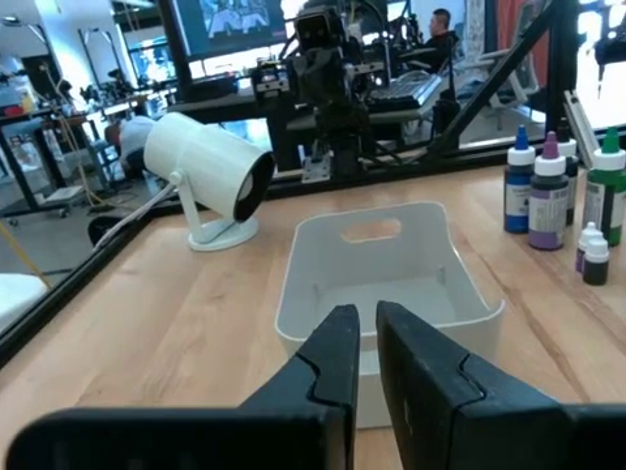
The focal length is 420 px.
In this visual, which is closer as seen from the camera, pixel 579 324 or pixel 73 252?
pixel 579 324

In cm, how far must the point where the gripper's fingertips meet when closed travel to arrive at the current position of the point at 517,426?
6.7

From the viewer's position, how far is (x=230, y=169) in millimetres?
540

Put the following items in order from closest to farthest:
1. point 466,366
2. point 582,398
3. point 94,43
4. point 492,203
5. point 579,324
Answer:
point 466,366, point 582,398, point 579,324, point 492,203, point 94,43

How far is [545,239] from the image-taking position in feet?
1.412

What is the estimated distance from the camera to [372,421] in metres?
0.271

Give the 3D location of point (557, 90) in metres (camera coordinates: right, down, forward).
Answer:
(0.397, -0.234, 0.673)

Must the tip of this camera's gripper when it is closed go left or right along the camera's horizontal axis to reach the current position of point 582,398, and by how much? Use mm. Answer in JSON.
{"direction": "right", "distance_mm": 160}

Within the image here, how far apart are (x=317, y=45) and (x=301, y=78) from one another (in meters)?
0.070

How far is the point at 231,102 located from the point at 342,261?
918 millimetres

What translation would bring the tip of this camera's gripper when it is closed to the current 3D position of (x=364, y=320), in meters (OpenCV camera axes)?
(0.034, 0.057, 0.272)

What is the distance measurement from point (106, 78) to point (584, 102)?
407.2 centimetres

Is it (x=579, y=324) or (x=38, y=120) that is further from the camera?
(x=38, y=120)

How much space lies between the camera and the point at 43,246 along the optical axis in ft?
9.831

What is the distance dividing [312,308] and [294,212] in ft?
1.024

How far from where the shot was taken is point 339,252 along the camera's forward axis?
42.2cm

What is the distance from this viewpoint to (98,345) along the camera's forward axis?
1.389 feet

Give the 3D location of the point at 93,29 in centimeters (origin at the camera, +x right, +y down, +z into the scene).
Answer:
(-189.2, -177.1, 367.2)

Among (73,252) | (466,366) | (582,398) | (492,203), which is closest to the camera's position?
(466,366)

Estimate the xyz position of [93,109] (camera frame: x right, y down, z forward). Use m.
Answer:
(-1.843, -1.057, 3.580)

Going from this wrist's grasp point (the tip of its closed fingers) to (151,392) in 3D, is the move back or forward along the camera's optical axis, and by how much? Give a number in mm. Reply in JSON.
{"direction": "forward", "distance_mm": 237}

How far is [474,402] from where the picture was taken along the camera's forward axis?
0.057m

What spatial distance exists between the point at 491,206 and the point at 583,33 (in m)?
0.338

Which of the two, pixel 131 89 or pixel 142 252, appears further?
pixel 131 89

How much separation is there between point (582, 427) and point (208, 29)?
1.350 m

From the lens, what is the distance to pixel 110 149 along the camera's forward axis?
3.779m

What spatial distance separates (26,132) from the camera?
3337mm
